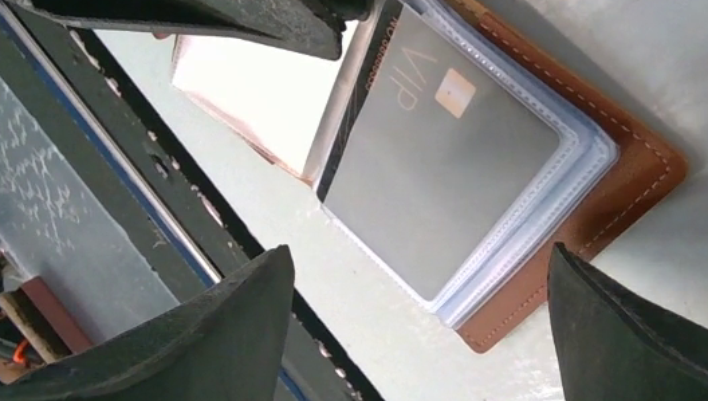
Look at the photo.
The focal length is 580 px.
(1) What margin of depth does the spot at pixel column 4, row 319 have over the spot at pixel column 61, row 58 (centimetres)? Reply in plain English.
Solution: I'd say 55.3 centimetres.
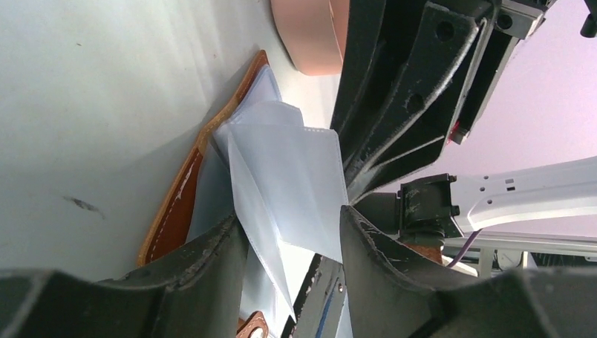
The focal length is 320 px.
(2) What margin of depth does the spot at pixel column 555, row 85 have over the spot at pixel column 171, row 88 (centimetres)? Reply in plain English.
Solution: I'd say 47.6 centimetres.
